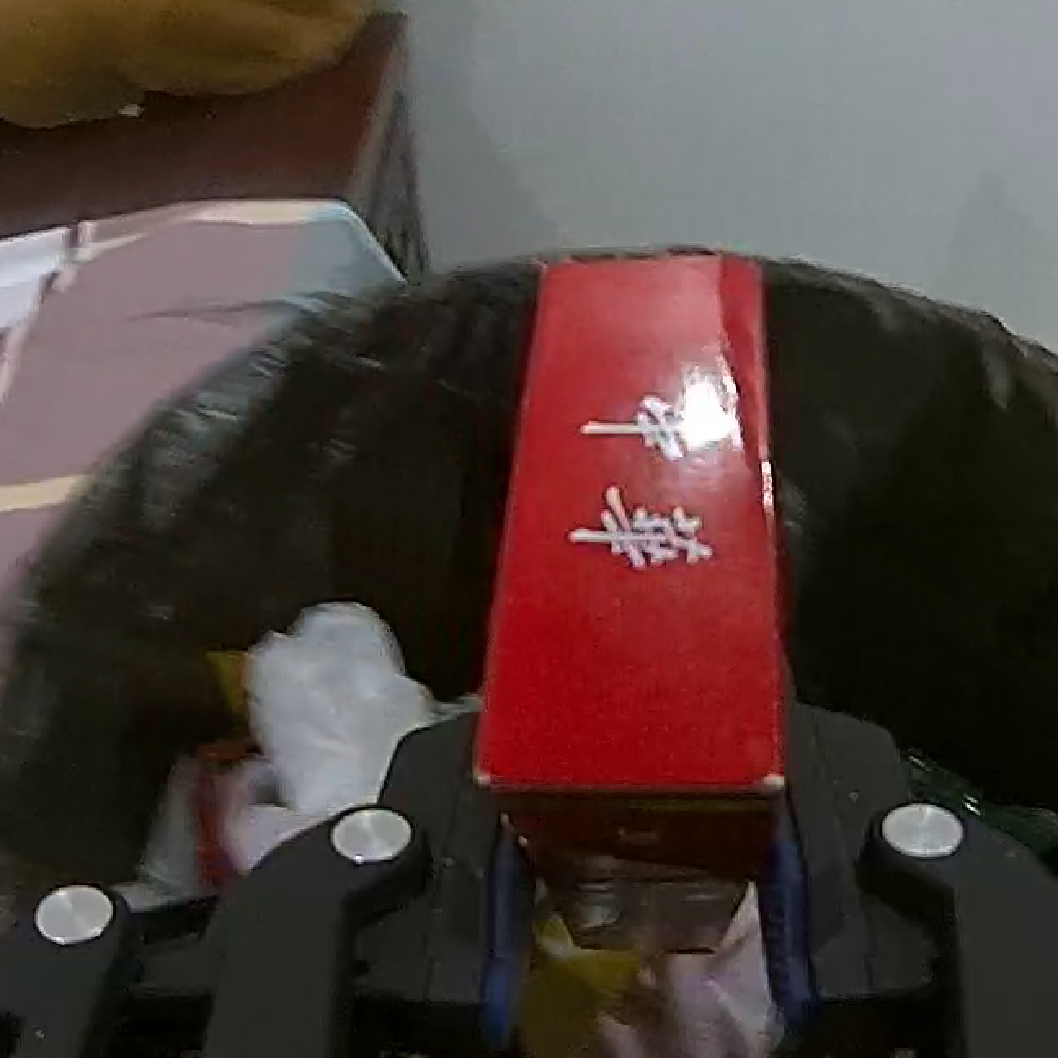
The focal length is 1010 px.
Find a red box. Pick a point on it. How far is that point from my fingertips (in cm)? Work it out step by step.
Where the fingertips would meet: pixel (659, 667), depth ~ 12.9 cm
Red box: pixel (634, 650), depth ~ 7.4 cm
Forward = object depth - fingertip depth = 7.4 - 12.9 = -5.5 cm
Right of the fingertips ~ -0.2 cm
Down from the fingertips ~ -1.7 cm
Straight-line distance = sqrt(forward**2 + right**2 + down**2) = sqrt((-5.5)**2 + (-0.2)**2 + (-1.7)**2) = 5.8 cm
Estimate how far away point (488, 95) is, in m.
0.910
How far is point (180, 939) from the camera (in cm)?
6.7
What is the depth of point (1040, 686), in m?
0.227
